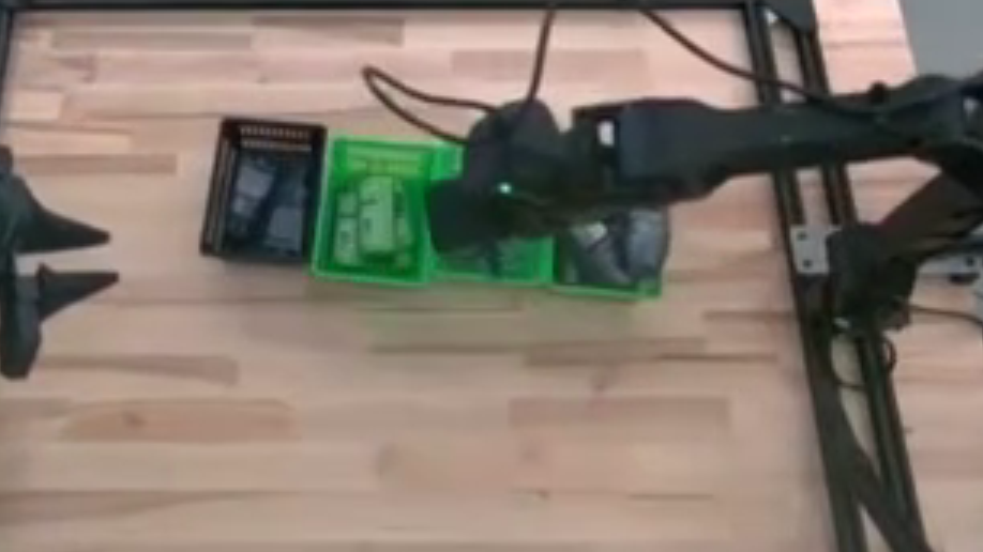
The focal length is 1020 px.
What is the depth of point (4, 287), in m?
0.754
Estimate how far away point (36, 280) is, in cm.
75.1
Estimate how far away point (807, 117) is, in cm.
69.4
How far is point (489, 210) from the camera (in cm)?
87.1
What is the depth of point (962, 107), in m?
0.657
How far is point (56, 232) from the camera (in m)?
0.812
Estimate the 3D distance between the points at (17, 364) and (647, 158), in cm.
46.6
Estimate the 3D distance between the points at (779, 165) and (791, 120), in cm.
3.4
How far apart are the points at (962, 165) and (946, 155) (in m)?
0.017
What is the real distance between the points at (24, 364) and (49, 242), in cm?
12.3
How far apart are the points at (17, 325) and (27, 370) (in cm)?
4.2
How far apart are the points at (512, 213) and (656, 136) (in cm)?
17.7
